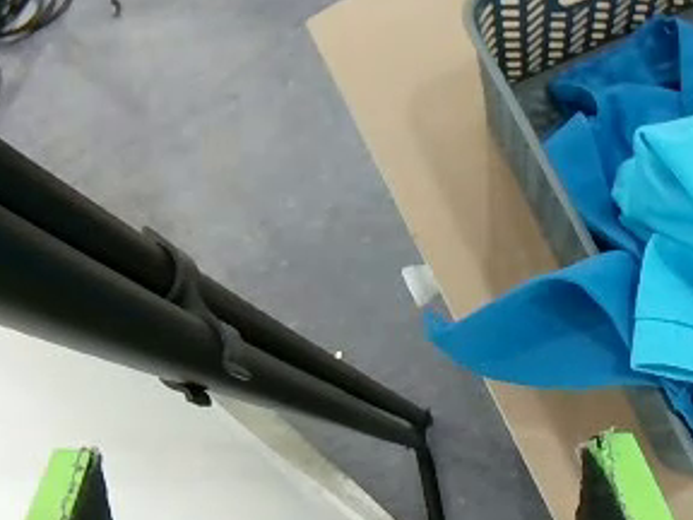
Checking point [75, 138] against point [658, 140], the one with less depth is point [658, 140].
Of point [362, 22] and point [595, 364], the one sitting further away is point [362, 22].
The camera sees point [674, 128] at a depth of 38 cm.
